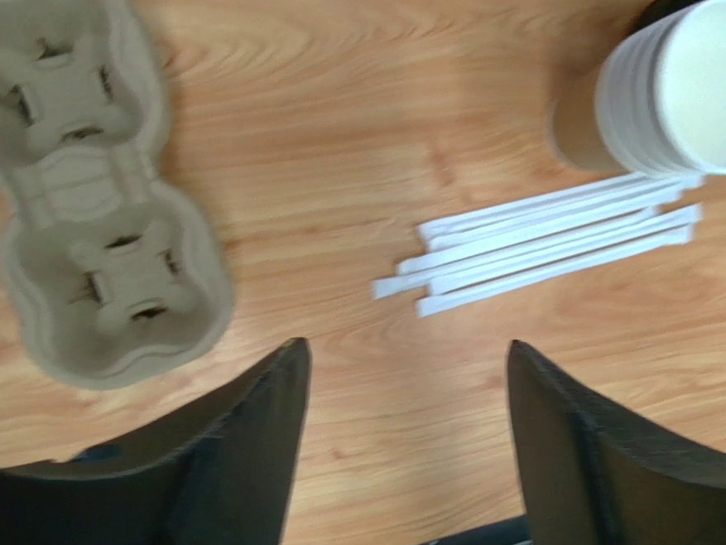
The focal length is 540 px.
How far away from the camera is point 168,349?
0.987 feet

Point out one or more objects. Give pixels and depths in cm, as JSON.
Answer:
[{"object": "carrier", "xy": [73, 184], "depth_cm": 28.7}]

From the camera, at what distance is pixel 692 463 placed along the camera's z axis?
0.220 feet

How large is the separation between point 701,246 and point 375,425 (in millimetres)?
309

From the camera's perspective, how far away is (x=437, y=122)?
0.38 m

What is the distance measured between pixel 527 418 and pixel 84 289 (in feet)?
0.94

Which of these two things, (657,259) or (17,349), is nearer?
(17,349)

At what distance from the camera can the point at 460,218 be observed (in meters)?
0.39

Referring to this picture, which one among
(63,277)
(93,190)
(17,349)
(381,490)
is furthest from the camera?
(381,490)

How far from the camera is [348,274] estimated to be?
382 mm

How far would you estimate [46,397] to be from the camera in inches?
14.07

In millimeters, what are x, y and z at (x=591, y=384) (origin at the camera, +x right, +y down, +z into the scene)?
(187, 92, 422)

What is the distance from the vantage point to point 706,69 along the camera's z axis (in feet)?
0.84

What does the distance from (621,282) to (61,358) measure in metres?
0.39

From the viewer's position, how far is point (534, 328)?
16.11 inches

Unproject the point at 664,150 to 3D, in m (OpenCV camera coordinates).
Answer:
(0.158, -0.064, 0.269)

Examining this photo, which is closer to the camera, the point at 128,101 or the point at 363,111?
the point at 128,101

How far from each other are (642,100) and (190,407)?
0.27 metres
